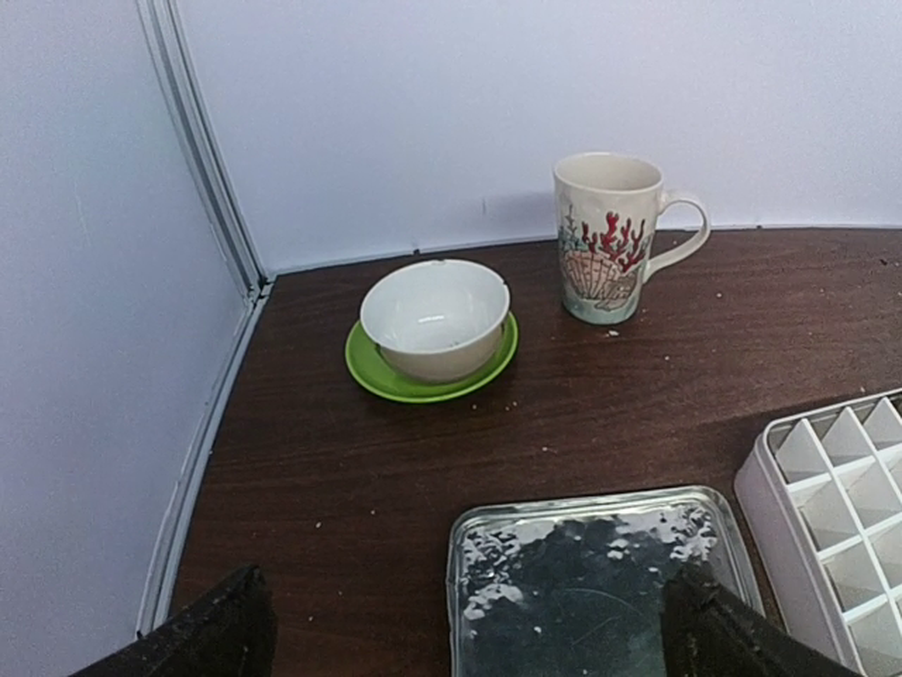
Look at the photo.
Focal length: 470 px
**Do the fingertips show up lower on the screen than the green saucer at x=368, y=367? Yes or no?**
Yes.

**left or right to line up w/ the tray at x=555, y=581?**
right

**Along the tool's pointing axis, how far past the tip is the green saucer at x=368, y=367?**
29.1 cm more.

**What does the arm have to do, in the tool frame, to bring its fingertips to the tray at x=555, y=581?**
Move 5.4 cm right, 14.8 cm down and 11.9 cm forward.

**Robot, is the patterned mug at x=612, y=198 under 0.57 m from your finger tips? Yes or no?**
yes

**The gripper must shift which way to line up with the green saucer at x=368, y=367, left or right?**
The green saucer at x=368, y=367? left.

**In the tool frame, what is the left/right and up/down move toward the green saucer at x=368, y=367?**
It's 8.3 cm left and 8.7 cm down.

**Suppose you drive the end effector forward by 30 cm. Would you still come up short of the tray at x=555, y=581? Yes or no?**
no

